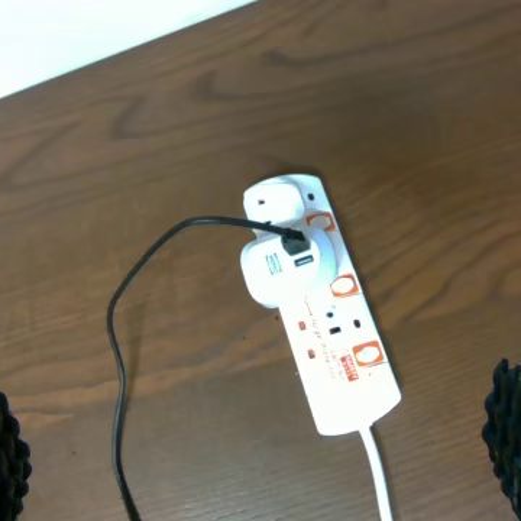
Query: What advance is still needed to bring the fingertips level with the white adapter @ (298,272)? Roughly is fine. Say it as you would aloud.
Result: Twenty-three centimetres
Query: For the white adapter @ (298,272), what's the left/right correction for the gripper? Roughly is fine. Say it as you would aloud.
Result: Four centimetres right
